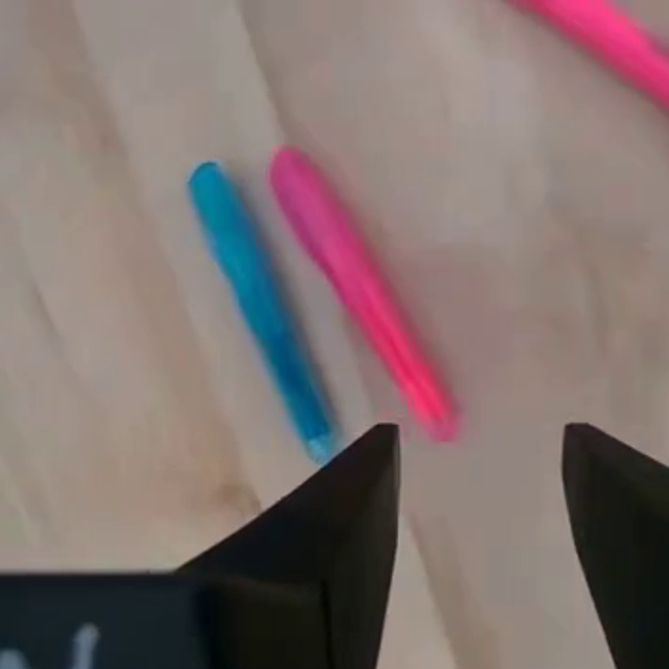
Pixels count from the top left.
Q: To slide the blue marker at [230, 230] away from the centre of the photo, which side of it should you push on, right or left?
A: Right.
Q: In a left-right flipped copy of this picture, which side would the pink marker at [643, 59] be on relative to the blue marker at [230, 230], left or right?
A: Left.
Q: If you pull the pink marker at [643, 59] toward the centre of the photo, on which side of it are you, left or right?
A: Left.
